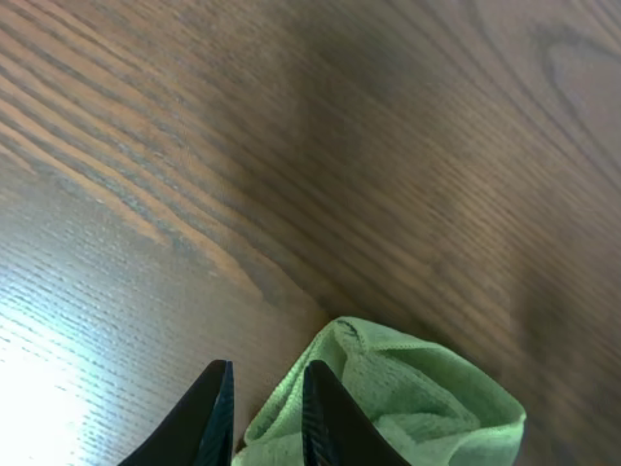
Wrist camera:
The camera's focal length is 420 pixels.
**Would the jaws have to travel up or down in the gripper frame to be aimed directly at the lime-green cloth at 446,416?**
It's down.

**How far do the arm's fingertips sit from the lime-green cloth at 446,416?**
Looks like 205 millimetres.

